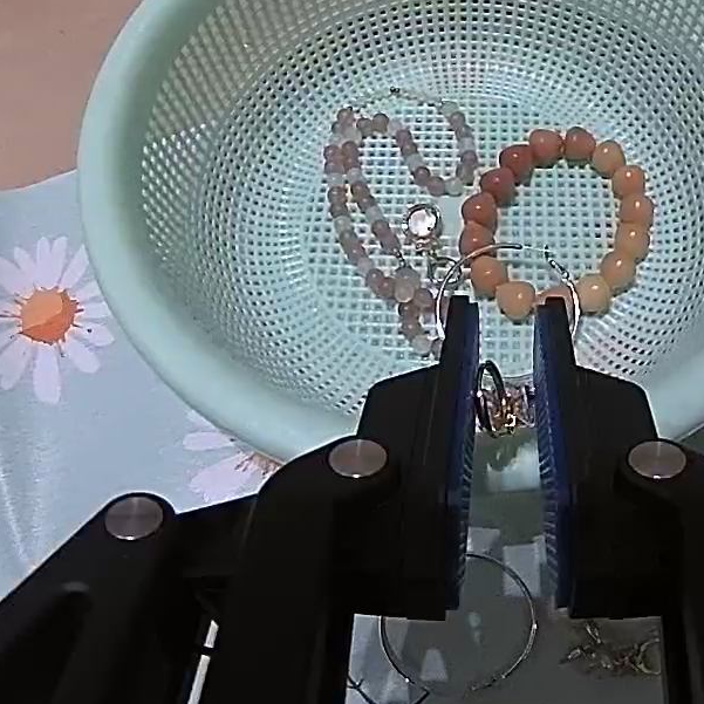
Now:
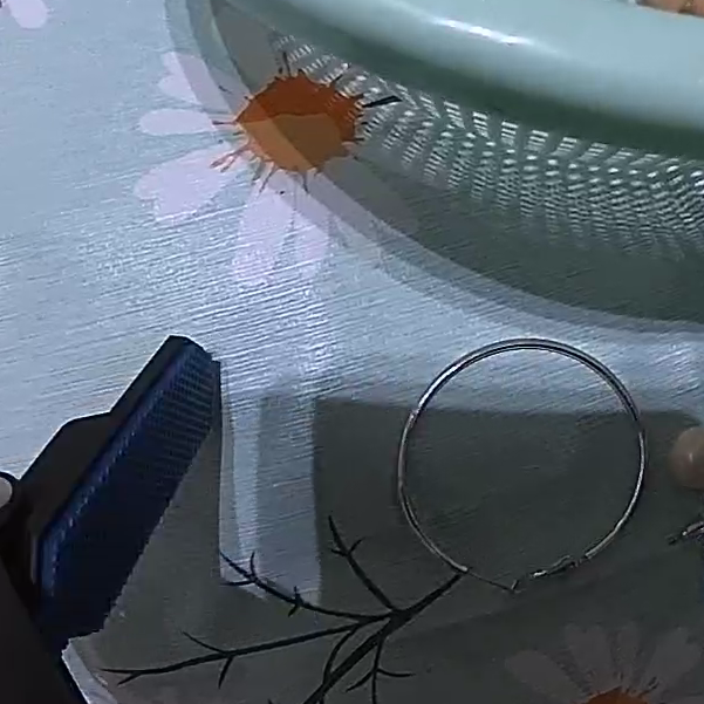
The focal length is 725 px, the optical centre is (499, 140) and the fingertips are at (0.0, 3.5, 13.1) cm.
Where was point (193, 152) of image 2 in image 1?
[223, 460]
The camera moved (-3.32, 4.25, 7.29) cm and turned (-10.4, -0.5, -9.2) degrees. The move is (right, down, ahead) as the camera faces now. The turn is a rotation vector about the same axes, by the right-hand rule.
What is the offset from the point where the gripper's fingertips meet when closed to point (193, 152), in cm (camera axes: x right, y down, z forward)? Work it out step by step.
Match in image 1: (223, 460)
Lens distortion: too large to triangulate
Estimated depth ≈ 12.9 cm
Right of the camera ≈ -5.8 cm
Down from the camera ≈ 0.2 cm
From the fingertips = (right, down, depth) - fingertips = (-5.8, 0.2, 12.9) - (0.0, 3.5, 13.1) = (-5.8, -3.3, -0.2) cm
Would closing now pinch that exact spot? no
